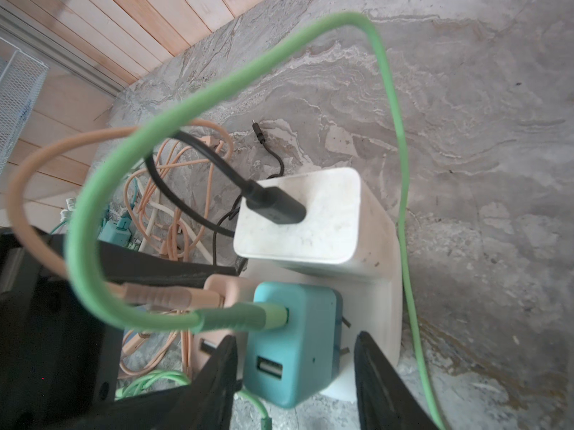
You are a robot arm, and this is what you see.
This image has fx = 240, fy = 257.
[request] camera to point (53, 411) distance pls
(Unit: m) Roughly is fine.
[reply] 0.10m.
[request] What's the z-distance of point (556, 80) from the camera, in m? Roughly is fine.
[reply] 0.12m.
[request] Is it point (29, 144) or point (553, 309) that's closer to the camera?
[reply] Point (553, 309).
